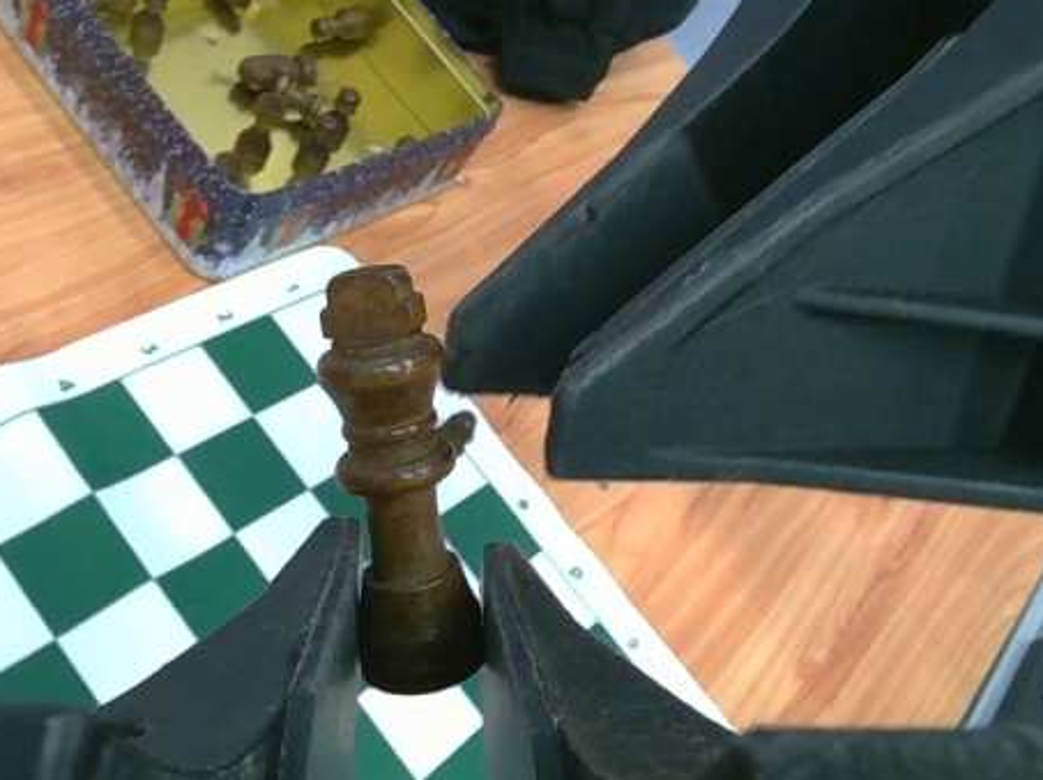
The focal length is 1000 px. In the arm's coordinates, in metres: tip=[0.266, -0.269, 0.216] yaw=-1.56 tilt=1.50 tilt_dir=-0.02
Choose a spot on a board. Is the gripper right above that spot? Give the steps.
Board: at (47, 525)
Where the gripper would land: (422, 556)
Offset right in the picture ≈ -0.056 m
Offset up in the picture ≈ 0.095 m
Picture right, in the arm's axes = (cos(yaw), sin(yaw)) = (cos(-1.56), sin(-1.56)) = (0.011, -1.000)
Picture up, in the arm's axes = (-sin(yaw), cos(yaw)) = (1.000, 0.011)
Move = offset right × picture right + offset up × picture up = -0.056 × (0.011, -1.000) + 0.095 × (1.000, 0.011) = (0.094, 0.057) m
Goal = tip + move = (0.266, -0.269) + (0.094, 0.057) = (0.360, -0.212) m
Length of the move = √(0.094² + 0.057²) = 0.110 m
Lined up (within 0.02 m)? 0.110 ≥ 0.02, so no
